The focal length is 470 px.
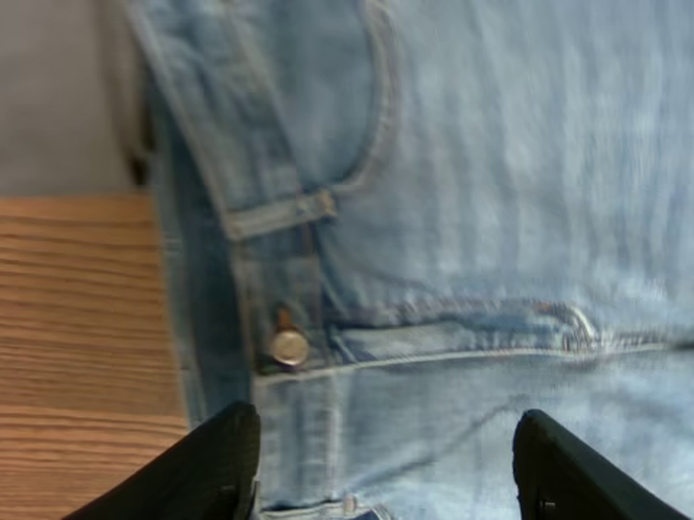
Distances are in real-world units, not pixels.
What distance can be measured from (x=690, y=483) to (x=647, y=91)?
260mm

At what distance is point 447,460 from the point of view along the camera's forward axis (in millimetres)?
287

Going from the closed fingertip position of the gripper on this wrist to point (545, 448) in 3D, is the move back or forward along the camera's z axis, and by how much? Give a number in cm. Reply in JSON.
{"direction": "back", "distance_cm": 1.9}

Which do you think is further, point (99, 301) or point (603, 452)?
point (603, 452)

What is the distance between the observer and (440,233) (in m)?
0.25

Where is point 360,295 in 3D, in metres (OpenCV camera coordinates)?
(0.008, 0.020, 0.261)

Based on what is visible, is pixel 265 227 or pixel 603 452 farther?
pixel 603 452

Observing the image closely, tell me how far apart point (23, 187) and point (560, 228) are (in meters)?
0.28

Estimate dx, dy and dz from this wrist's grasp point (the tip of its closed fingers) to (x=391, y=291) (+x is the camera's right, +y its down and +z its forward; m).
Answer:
(0.017, -0.017, 0.165)

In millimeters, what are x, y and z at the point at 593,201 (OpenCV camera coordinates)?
(137, -33, 248)

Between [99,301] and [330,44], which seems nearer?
[330,44]

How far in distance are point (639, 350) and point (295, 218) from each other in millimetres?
221

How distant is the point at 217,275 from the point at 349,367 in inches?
3.51

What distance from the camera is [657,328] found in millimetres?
267

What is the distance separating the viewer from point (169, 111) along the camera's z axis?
237mm

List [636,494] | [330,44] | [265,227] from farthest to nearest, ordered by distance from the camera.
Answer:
[265,227], [330,44], [636,494]

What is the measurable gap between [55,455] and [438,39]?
0.31 metres

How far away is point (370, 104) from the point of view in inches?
9.29

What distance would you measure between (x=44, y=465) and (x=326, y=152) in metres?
0.24

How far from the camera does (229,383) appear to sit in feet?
0.89

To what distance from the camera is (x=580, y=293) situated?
26.1 cm

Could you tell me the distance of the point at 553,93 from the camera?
23.5 centimetres

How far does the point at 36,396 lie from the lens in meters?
0.27

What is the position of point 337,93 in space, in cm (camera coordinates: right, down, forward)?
(-0.4, -8.3, 23.5)

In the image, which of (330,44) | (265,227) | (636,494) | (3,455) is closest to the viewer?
(636,494)

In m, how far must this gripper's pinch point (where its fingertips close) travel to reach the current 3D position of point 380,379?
0.18

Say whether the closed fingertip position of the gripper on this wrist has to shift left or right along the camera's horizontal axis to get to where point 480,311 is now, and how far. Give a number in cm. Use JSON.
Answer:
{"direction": "right", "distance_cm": 6.9}
